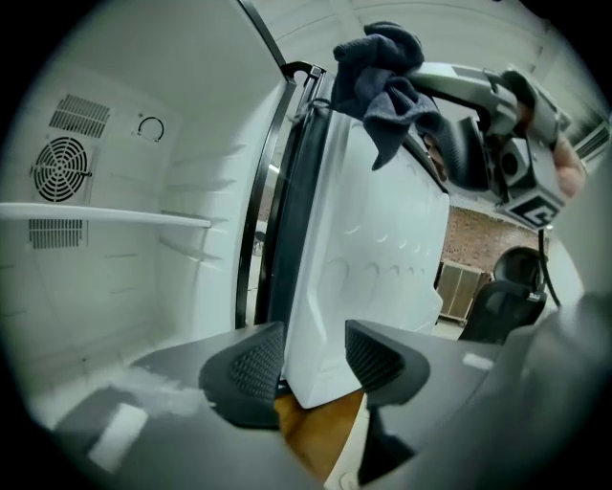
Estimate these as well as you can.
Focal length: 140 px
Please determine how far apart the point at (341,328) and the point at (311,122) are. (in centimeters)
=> ~25.9 cm
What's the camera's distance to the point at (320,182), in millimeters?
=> The camera is 128 mm from the point at (320,182).
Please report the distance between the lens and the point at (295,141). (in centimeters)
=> It's 11.6 cm away.
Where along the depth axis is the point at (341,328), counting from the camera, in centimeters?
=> 19.7 cm, roughly.
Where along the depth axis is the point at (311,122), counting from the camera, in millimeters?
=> 113 mm.
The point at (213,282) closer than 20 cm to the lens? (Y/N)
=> Y
